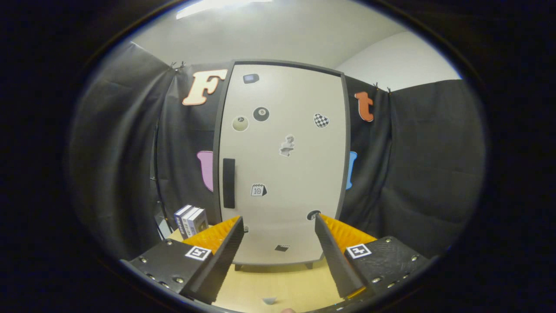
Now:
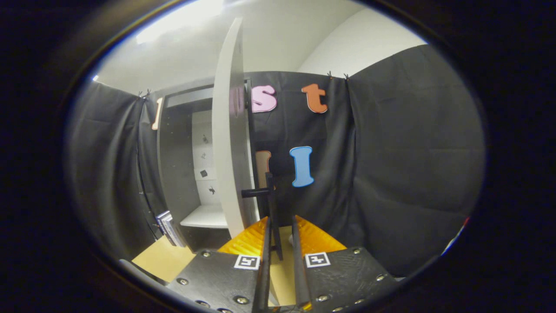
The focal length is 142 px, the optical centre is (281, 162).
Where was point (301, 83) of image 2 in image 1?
[354, 89]
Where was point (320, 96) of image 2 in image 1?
[369, 105]
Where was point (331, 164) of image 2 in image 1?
[368, 172]
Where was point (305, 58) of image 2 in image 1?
[343, 60]
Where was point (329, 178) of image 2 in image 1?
[364, 184]
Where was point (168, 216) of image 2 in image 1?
[191, 213]
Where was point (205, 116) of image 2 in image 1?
hidden
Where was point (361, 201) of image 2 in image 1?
[385, 210]
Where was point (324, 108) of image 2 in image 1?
[371, 118]
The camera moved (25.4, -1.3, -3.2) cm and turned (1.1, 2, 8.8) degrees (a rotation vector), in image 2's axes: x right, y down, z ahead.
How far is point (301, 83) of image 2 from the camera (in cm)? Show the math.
Match in image 1: (354, 89)
Lens distortion: too large to triangulate
Depth ≈ 85.3 cm
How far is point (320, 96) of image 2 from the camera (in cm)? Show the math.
Match in image 1: (369, 105)
Lens distortion: too large to triangulate
Depth ≈ 89.1 cm
